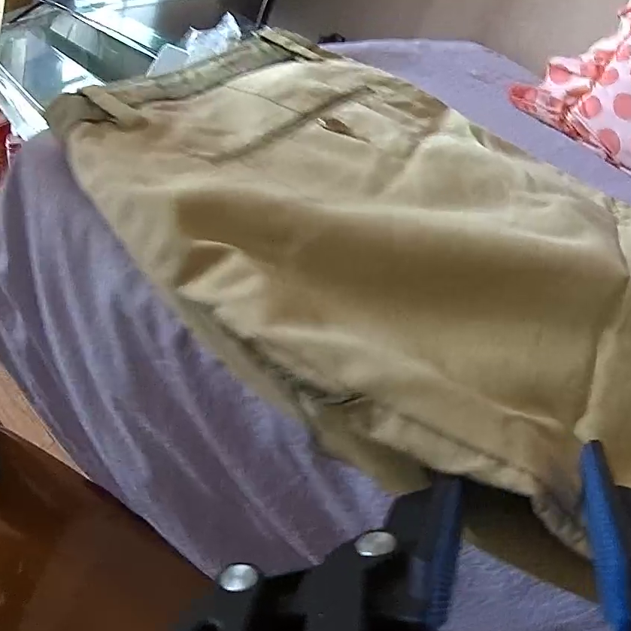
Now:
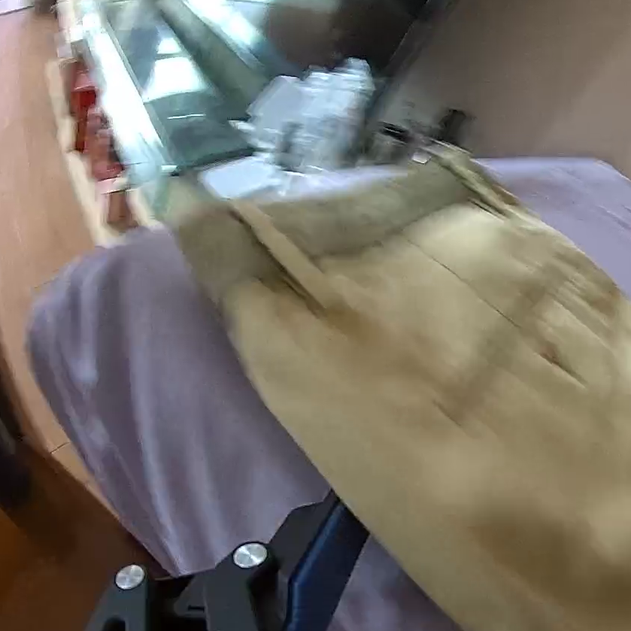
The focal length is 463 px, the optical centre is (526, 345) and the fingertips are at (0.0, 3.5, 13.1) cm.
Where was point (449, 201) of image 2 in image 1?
[269, 62]
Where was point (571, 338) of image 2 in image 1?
[359, 124]
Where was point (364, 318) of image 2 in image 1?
[157, 125]
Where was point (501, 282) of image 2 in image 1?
[300, 94]
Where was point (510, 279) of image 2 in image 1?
[309, 92]
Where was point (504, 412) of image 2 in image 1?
[270, 157]
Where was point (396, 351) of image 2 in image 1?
[179, 137]
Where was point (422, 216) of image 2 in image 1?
[241, 72]
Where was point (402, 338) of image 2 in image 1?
[189, 130]
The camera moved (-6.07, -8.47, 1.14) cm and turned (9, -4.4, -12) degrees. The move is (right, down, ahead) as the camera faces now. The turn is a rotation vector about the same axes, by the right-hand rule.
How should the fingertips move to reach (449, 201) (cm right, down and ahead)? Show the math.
In image 1: (269, 62)
Lens distortion: too large to triangulate
Estimated depth ≈ 21.9 cm
Right of the camera ≈ -3.8 cm
Down from the camera ≈ -7.1 cm
From the fingertips = (right, down, depth) − fingertips = (-3.8, -7.1, 21.9) − (0.0, 3.5, 13.1) = (-3.8, -10.6, 8.8) cm
Between the fingers? no
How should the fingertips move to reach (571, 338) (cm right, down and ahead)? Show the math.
In image 1: (359, 124)
Lens distortion: too large to triangulate
Estimated depth ≈ 20.1 cm
Right of the camera = (x − centre x) × depth ÷ focal length = (571 − 526) × 20.1 ÷ 463 = 2.0 cm
Down from the camera = (y − centre y) × depth ÷ focal length = (338 − 345) × 20.1 ÷ 463 = -0.3 cm
From the fingertips = (right, down, depth) − fingertips = (2.0, -0.3, 20.1) − (0.0, 3.5, 13.1) = (2.0, -3.8, 7.0) cm
Between the fingers? no
